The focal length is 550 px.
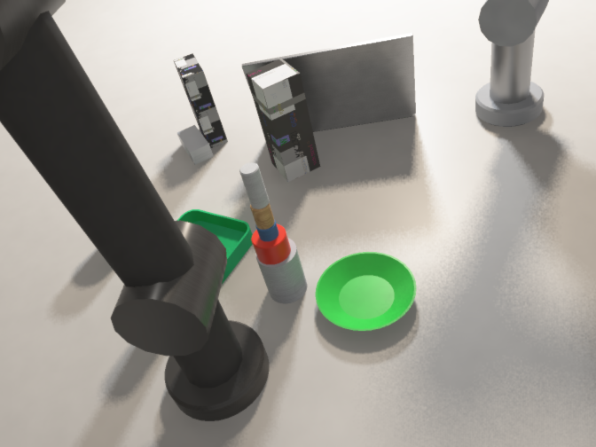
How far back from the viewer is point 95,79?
1523 millimetres

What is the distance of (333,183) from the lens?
39.16 inches

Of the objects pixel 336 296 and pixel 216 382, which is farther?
pixel 336 296

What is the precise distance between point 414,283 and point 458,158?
0.31m

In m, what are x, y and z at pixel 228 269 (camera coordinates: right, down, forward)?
(-0.110, 0.072, 0.876)

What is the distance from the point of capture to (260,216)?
28.36 inches

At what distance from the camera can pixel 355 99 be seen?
105.2 centimetres

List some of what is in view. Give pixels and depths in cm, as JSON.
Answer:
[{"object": "cylinder", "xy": [285, 278], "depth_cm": 77.9}, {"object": "laptop", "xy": [355, 82], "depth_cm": 101.5}, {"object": "box", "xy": [200, 99], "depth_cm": 108.3}, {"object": "block", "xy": [195, 145], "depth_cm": 111.9}]

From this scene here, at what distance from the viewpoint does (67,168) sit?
0.46 meters

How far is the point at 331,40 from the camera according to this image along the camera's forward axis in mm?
1404

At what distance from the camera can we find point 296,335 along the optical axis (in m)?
0.77

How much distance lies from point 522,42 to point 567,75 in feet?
0.82

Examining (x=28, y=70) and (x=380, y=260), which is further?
(x=380, y=260)

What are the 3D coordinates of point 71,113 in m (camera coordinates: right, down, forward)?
(-0.181, -0.087, 0.441)

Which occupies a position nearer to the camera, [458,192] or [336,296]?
[336,296]

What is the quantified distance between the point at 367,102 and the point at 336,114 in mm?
66

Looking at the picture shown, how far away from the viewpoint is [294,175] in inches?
40.14

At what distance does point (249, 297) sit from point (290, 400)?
188 mm
